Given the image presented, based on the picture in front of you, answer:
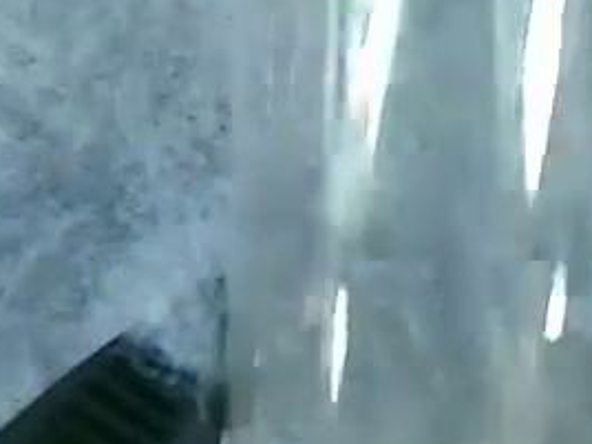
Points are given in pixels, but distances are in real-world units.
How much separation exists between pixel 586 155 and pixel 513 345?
0.075ft

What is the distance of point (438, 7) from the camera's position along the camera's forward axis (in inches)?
4.08

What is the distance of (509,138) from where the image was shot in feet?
0.36

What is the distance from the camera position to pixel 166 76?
0.381 ft

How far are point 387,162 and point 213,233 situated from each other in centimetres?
2.6

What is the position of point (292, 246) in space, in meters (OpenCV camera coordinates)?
(0.000, 0.003, 0.117)

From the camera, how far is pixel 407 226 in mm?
113

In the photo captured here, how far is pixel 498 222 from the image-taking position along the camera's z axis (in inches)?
4.40

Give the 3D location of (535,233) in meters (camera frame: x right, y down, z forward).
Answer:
(0.027, 0.001, 0.112)

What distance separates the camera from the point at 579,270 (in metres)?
0.11

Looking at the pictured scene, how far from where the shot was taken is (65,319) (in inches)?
5.23

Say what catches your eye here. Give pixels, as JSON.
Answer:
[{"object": "clear bottle", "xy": [458, 157]}]

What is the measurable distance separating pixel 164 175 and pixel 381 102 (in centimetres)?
3.0

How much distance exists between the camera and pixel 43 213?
126 mm
